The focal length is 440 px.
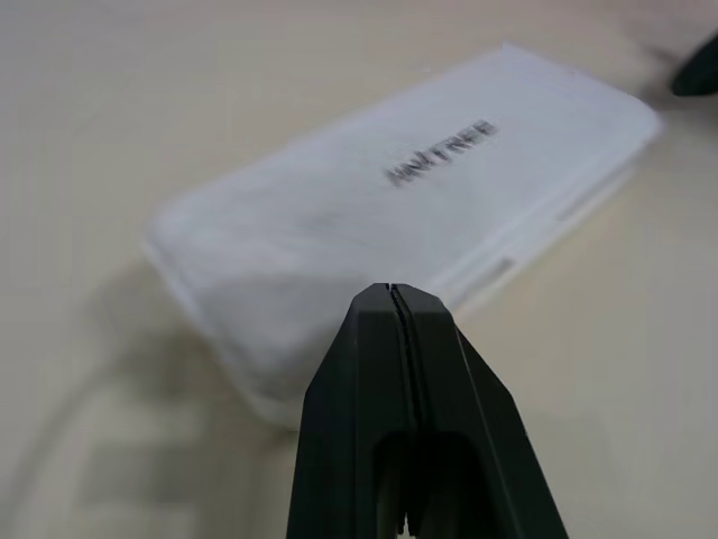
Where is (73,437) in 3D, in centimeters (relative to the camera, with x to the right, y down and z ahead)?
(-8.3, 4.9, 12.8)

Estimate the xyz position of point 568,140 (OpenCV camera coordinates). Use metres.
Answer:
(0.077, -0.048, 0.161)

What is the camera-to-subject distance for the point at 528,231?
0.142 m

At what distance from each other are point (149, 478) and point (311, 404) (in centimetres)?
8.3

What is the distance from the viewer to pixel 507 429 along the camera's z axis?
6.1 cm

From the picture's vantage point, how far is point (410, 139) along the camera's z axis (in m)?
0.160

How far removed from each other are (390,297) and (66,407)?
113 mm

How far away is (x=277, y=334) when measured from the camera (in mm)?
110

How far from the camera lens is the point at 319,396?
66mm

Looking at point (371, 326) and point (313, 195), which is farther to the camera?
point (313, 195)

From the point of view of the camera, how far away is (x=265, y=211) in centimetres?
13.7

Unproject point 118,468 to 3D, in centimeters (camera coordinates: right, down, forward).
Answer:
(-6.7, 5.5, 12.2)

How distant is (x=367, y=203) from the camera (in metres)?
0.139

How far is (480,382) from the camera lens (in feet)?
0.217

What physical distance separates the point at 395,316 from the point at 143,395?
0.098 metres

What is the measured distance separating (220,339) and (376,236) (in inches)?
2.05

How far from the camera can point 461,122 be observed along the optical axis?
0.167 metres

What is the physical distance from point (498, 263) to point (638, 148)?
0.082m
